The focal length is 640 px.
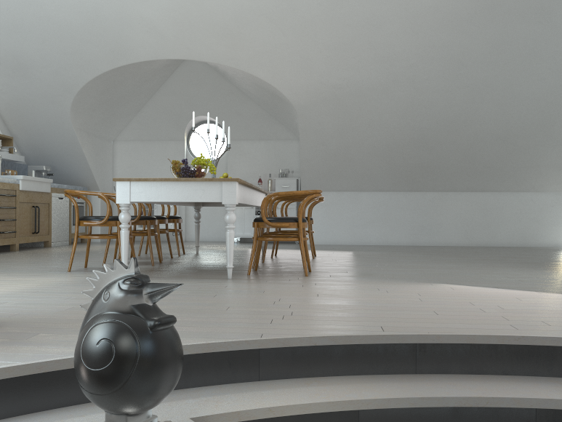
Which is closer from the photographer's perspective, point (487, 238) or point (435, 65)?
point (435, 65)

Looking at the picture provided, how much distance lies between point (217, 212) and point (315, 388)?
31.4 feet

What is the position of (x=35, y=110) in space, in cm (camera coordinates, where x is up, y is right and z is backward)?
(154, -377, -975)

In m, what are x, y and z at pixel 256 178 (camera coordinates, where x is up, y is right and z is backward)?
(0.60, -0.46, -11.87)

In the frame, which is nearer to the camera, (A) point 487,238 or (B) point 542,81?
(B) point 542,81

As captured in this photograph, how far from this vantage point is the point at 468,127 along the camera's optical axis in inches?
383

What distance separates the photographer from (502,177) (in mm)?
10631

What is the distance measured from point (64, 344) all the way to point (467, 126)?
827cm

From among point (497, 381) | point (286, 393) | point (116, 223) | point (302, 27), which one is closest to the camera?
point (286, 393)

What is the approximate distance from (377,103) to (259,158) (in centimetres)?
311

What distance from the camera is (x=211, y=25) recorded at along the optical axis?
27.5 ft

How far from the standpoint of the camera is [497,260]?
7.52m

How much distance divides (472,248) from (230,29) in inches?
199

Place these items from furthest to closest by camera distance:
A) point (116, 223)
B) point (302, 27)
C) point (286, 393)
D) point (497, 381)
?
point (302, 27)
point (116, 223)
point (497, 381)
point (286, 393)

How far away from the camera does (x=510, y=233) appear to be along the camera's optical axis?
430 inches

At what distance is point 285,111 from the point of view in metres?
10.3

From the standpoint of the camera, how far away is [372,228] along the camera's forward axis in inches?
434

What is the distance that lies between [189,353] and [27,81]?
25.9 ft

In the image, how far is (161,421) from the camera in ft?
6.97

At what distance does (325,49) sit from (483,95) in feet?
7.80

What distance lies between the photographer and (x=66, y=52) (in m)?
8.80

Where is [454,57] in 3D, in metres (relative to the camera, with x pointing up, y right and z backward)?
(2.03, 2.30, -8.70)
